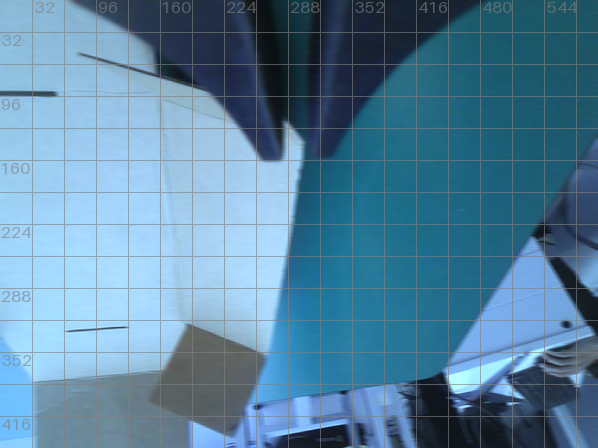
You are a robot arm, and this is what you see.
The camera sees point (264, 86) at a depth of 83 mm.
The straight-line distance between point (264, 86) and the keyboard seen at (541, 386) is 1277 mm.
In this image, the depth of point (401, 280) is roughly 495 mm.
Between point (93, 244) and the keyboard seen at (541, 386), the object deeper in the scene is the keyboard seen at (541, 386).
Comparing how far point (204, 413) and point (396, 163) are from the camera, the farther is point (204, 413).
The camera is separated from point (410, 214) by 412 mm.
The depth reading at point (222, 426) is 422 mm.
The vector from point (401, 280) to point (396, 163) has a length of 171 mm.
